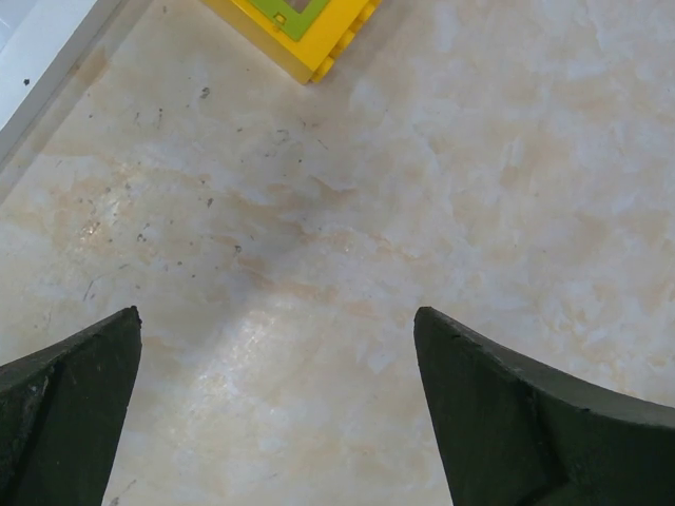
Relative to the end effector, the small yellow block at (307, 25) falls on the right.
The approach-axis offset between the TCP and the small yellow block at (307, 25) is 13 cm.
